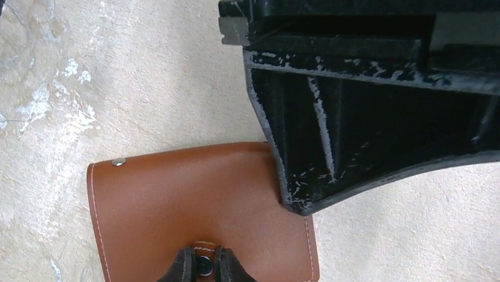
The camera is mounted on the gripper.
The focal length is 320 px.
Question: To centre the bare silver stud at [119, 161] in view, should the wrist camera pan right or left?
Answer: Left

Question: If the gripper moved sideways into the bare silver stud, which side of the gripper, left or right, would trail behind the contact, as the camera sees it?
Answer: Right

